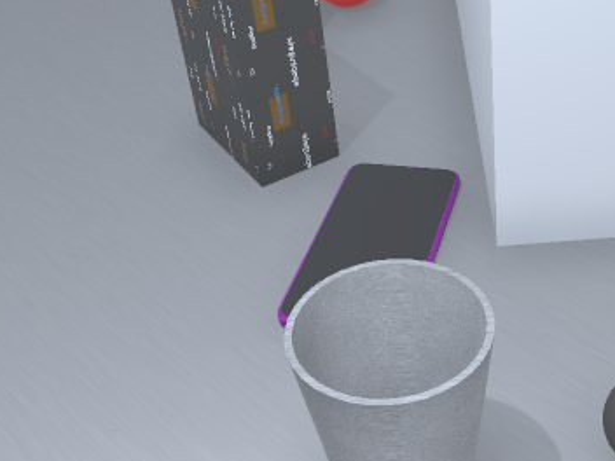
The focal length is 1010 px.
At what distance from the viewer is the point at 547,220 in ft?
1.802

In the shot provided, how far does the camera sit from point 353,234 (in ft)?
1.884

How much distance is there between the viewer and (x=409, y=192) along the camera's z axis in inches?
23.60

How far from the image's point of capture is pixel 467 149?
2.112 feet

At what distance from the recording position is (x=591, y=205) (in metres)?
0.541

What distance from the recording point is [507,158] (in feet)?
1.724

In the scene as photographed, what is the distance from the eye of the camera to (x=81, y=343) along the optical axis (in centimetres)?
54.5

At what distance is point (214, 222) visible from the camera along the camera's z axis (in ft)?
2.020

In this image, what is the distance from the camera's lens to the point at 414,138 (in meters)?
0.662
